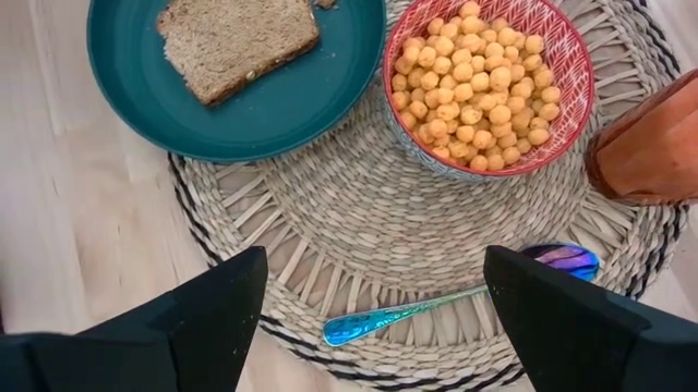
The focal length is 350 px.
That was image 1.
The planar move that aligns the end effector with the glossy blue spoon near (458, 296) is 6.1 centimeters right and 8.3 centimeters down.
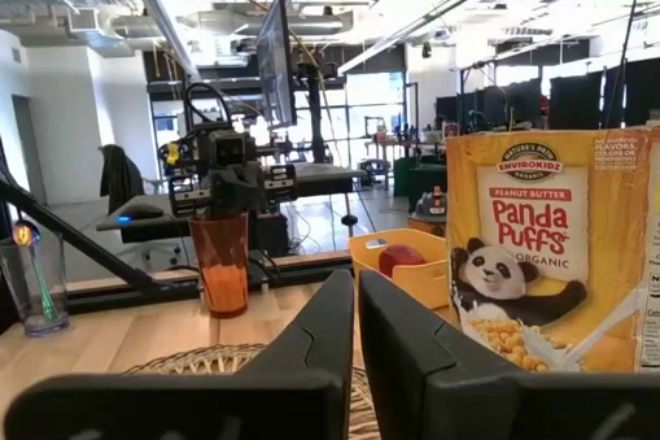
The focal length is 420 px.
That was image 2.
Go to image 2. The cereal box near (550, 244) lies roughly 30.4 centimeters from the fingertips.
